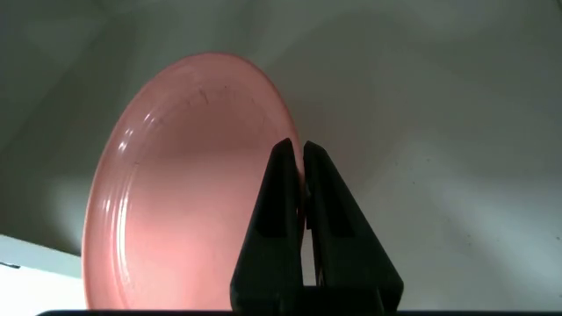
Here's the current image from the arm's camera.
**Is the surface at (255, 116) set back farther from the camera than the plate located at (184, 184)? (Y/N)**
N

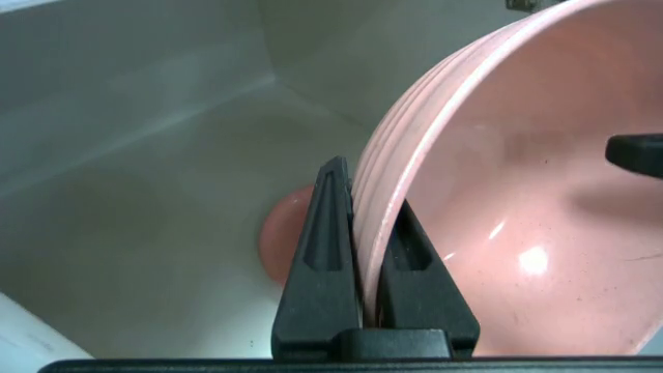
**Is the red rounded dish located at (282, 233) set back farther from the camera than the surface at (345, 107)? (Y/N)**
N

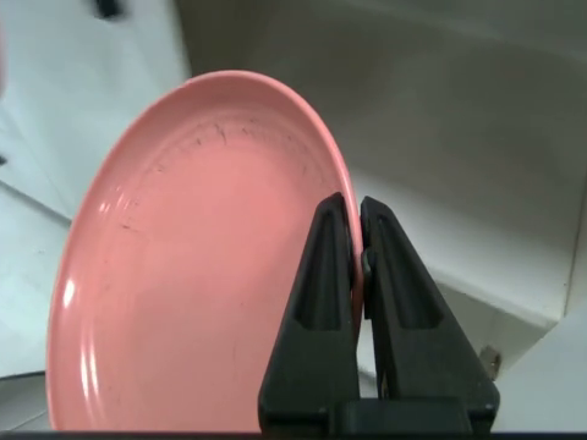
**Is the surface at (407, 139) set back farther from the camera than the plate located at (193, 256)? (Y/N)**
Y

